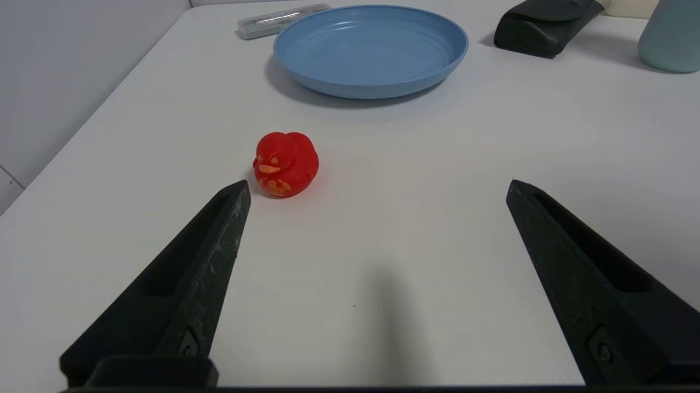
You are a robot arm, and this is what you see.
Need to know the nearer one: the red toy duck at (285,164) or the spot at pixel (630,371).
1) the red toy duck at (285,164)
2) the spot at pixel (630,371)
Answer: 2) the spot at pixel (630,371)
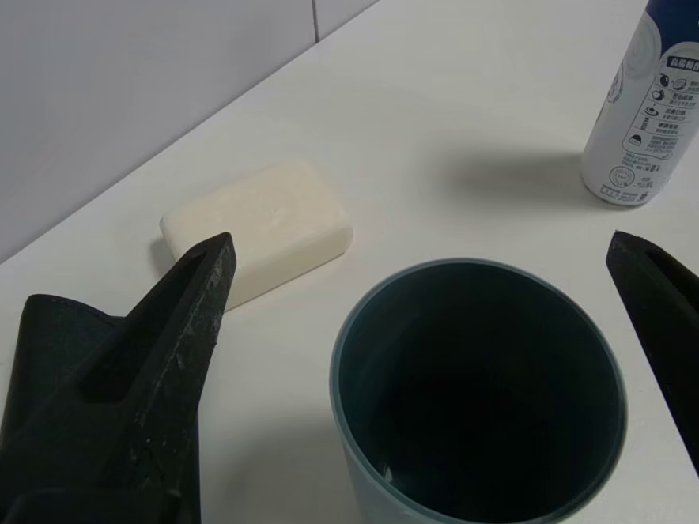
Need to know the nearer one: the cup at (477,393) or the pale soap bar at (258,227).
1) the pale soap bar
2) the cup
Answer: 2) the cup
